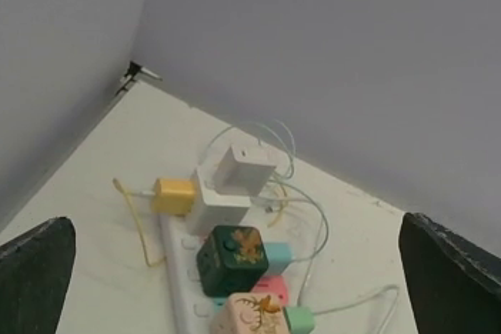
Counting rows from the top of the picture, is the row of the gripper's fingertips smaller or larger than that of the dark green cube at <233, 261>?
smaller

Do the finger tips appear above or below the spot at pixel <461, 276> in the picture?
above

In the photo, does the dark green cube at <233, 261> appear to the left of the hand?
yes

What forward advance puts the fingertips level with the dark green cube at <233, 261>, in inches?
8 in

